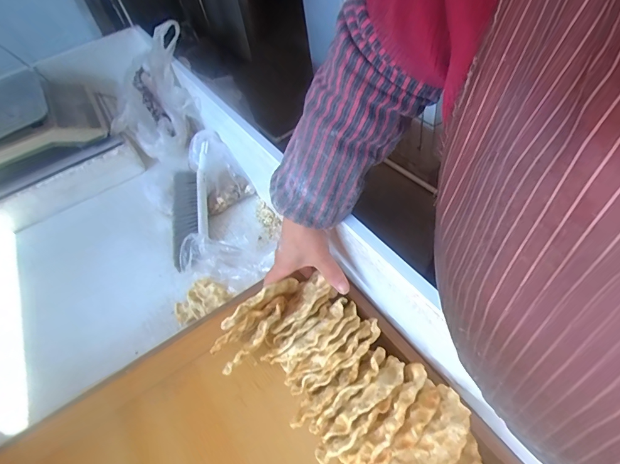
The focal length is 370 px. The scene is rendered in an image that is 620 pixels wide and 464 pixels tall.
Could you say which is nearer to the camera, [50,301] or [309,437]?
[309,437]

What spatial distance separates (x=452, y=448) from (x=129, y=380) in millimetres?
465

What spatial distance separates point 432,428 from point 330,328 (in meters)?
0.152

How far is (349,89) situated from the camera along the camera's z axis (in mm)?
381

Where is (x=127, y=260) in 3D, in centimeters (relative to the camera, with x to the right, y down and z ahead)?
(-37.5, 5.9, 76.0)

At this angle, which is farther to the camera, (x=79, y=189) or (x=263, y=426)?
(x=79, y=189)

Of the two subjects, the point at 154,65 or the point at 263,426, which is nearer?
the point at 263,426

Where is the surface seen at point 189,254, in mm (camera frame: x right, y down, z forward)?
(-215, 41, 664)

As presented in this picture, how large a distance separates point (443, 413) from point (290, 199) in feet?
0.939

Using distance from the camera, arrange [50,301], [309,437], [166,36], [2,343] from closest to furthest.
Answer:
[309,437]
[50,301]
[2,343]
[166,36]

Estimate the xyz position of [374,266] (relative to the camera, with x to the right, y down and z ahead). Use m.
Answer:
(0.077, 0.041, 0.445)

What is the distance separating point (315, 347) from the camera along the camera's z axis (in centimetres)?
45.3

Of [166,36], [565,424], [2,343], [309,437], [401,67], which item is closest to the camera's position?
[565,424]

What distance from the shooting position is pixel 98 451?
521 mm

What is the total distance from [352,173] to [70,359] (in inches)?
21.78

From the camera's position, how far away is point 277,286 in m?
0.515

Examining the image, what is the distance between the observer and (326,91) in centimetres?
39.7

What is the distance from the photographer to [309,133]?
0.409m

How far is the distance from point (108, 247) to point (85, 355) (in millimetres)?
248

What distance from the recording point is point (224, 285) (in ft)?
2.115

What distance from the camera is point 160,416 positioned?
538mm

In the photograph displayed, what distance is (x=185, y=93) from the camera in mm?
840

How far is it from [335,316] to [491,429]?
0.209 metres
